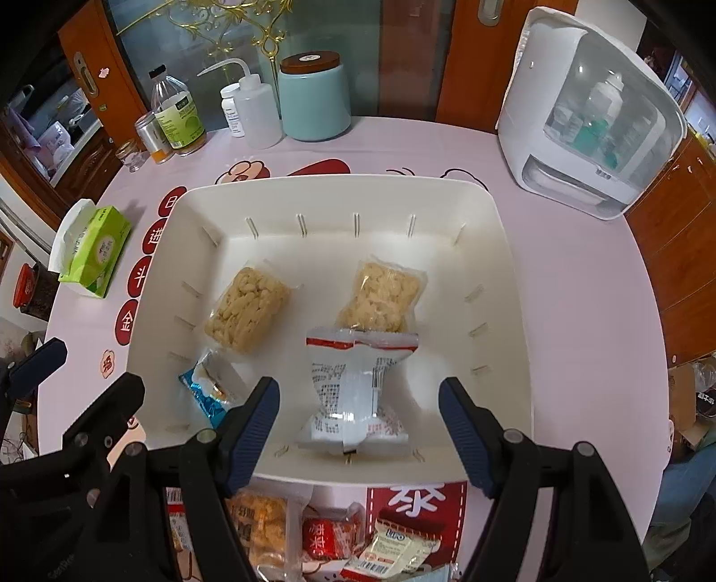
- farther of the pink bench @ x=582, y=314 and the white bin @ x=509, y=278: pink bench
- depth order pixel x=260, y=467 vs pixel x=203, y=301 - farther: pixel x=203, y=301
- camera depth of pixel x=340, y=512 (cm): 20.1
